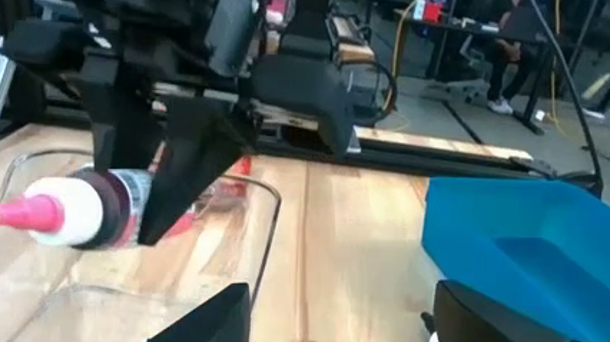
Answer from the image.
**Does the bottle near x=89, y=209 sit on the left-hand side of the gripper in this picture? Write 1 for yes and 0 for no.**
1

